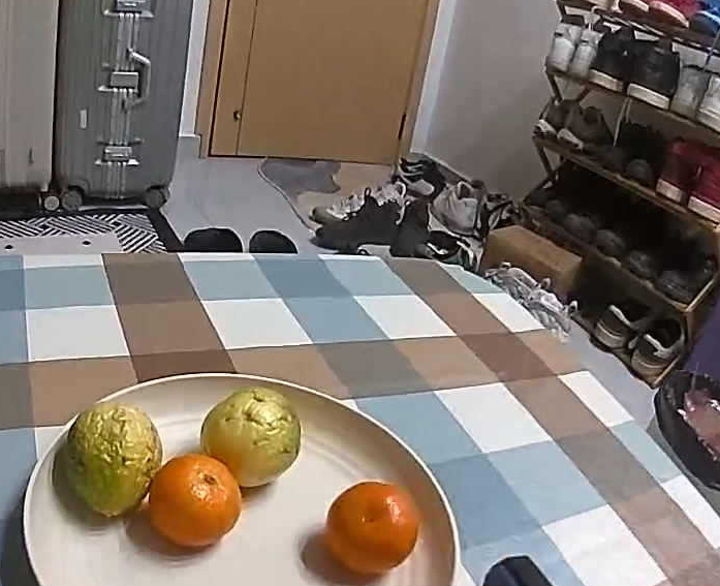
farther target (point column 47, row 537, point column 221, row 185) ... point column 221, row 185
farther object (point column 462, row 17 | point column 544, row 122) ... point column 462, row 17
depth of point column 385, row 197 (m) ... 2.3
point column 488, row 125 depth (m) ... 2.7
point column 544, row 122 distance from point column 385, row 197 (m) ... 0.6
d(point column 488, row 125, point column 462, row 17) (m) ... 0.6
spatial distance point column 226, row 145 to point column 47, row 537 (m) ... 2.6
